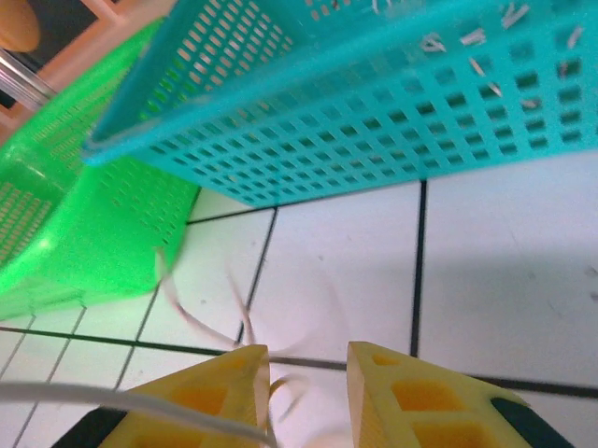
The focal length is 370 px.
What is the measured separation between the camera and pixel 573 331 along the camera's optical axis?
0.125 meters

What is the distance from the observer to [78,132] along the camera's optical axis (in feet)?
1.452

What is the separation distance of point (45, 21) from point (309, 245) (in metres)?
0.581

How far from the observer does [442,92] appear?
0.406 ft

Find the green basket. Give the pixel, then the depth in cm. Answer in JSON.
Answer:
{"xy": [75, 233], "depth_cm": 20.1}

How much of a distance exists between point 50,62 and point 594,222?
742 millimetres

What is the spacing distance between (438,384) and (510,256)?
10.1 centimetres

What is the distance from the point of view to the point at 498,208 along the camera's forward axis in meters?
0.163

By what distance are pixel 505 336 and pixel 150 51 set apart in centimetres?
25.6

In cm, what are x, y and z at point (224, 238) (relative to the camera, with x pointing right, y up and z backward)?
(-5.3, -0.8, -26.6)

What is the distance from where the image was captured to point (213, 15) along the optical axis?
28.1cm

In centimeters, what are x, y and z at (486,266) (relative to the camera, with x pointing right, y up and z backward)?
(7.8, -1.6, -15.3)

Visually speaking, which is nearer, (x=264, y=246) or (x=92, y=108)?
(x=264, y=246)

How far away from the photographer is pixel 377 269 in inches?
7.15

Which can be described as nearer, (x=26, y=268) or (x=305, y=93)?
(x=305, y=93)

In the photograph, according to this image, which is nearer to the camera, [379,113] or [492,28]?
[492,28]

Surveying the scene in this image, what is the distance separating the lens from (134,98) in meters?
0.223

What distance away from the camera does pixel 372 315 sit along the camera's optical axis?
0.170m
